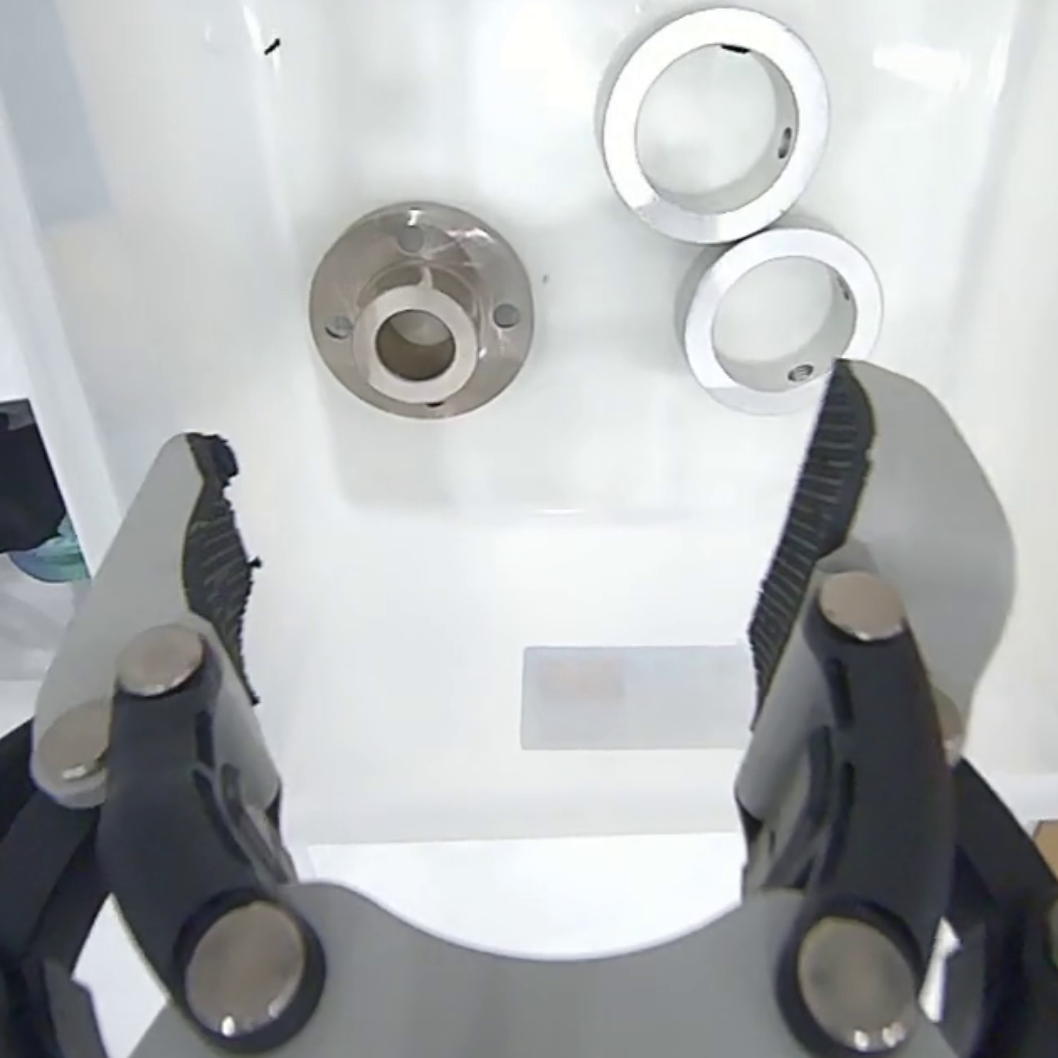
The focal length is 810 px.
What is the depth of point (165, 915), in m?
0.063
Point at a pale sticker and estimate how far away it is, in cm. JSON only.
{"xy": [633, 697], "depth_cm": 18.8}
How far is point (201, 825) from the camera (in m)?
0.069
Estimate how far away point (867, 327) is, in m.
0.199
